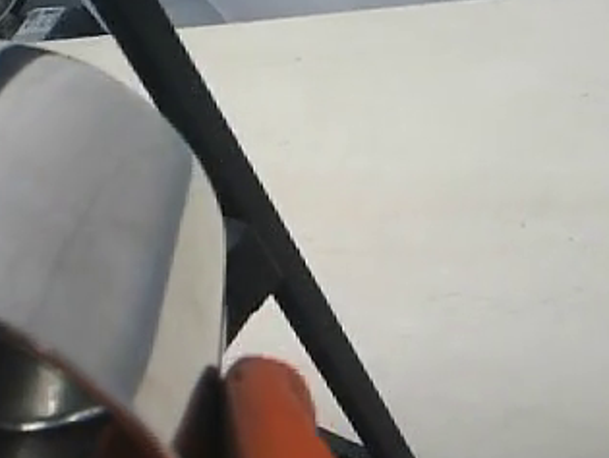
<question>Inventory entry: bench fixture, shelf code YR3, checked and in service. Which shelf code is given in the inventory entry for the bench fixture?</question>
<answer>The shelf code given for the bench fixture is YR3.</answer>
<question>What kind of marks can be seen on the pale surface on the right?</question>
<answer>A few small dark specks</answer>
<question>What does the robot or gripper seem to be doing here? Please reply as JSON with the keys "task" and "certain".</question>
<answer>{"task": "working close to a shiny metal object beside a black bar", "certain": false}</answer>
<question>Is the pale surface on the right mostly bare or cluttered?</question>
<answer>Mostly bare</answer>
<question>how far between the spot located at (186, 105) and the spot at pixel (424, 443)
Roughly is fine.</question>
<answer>22cm.</answer>
